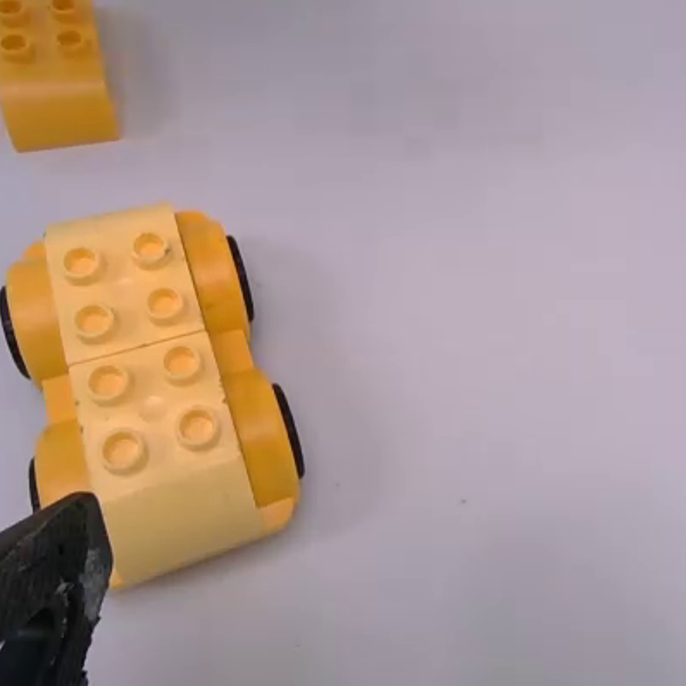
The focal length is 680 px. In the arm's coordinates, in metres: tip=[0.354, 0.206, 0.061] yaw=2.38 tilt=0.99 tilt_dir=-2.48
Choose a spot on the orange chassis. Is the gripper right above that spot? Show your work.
Orange chassis: at (235, 355)
Spot straight below the gripper: (358, 594)
Offset right in the image ≈ -0.038 m
Offset up in the image ≈ 0.055 m
Image right, in the arm's axes = (cos(yaw), sin(yaw)) = (cos(2.38), sin(2.38)) = (-0.724, 0.690)
Image up, in the arm's axes = (-sin(yaw), cos(yaw)) = (-0.690, -0.724)
Move = offset right × image right + offset up × image up = -0.038 × (-0.724, 0.690) + 0.055 × (-0.690, -0.724) = (-0.010, -0.066) m
New position = tip + move = (0.354, 0.206) + (-0.010, -0.066) = (0.344, 0.140) m
Distance to move = √((-0.010)² + (-0.066)²) = 0.067 m
Lined up (within 0.02 m)? 0.067 ≥ 0.02, so no
